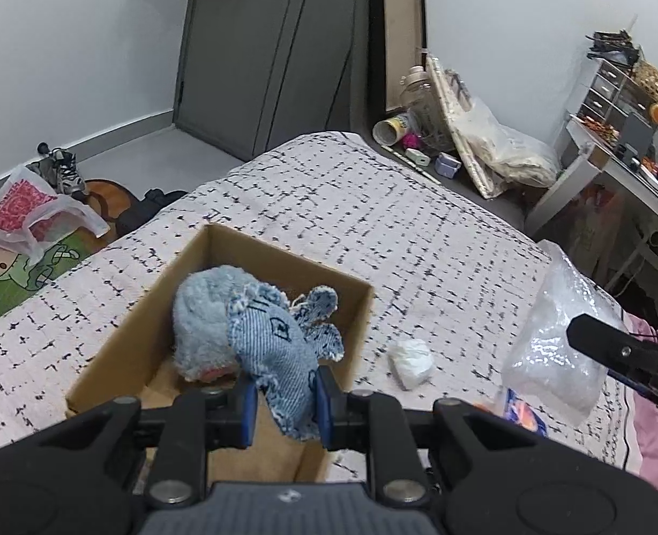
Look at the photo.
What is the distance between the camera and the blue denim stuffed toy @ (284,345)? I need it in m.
0.135 m.

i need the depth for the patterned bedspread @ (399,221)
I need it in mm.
588 mm.

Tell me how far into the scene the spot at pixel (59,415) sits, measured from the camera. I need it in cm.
24.5 cm.

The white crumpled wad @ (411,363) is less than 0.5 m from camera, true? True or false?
True.

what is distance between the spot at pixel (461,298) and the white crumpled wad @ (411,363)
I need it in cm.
16.7 cm.

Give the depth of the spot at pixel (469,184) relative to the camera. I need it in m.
0.844 m.

